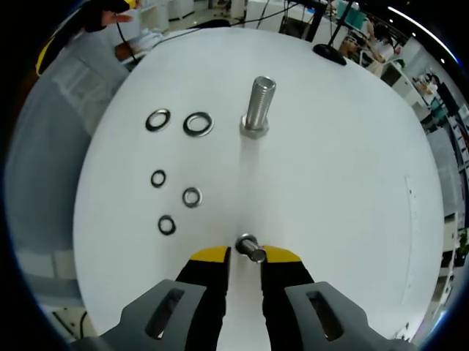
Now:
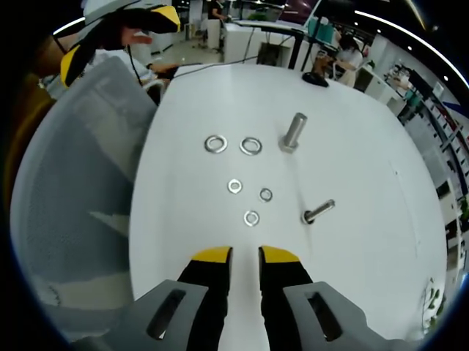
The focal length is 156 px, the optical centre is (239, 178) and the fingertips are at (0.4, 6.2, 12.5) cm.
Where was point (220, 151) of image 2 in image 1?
[161, 128]
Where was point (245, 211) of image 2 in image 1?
[161, 214]
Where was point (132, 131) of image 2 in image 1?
[94, 107]
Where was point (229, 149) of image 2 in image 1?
[171, 127]
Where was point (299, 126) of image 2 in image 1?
[263, 100]
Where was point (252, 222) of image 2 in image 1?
[166, 229]
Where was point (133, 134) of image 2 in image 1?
[95, 111]
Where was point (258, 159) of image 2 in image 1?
[202, 142]
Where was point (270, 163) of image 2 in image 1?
[218, 148]
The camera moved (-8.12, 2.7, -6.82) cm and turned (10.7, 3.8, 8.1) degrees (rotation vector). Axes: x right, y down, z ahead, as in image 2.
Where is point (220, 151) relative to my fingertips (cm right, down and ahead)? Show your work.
In image 1: (161, 128)
Lens distortion: too large to triangulate
Depth ≈ 22.9 cm
Right of the camera ≈ -2.8 cm
Down from the camera ≈ -4.2 cm
From the fingertips = (right, down, depth) - fingertips = (-2.8, -4.2, 22.9) - (0.4, 6.2, 12.5) = (-3.2, -10.4, 10.4) cm
Would closing now pinch that exact spot? no
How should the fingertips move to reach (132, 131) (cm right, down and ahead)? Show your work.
In image 1: (94, 107)
Lens distortion: too large to triangulate
Depth ≈ 22.4 cm
Right of the camera ≈ -19.5 cm
Down from the camera ≈ -8.6 cm
From the fingertips = (right, down, depth) - fingertips = (-19.5, -8.6, 22.4) - (0.4, 6.2, 12.5) = (-19.9, -14.8, 9.9) cm
Would closing now pinch that exact spot? no
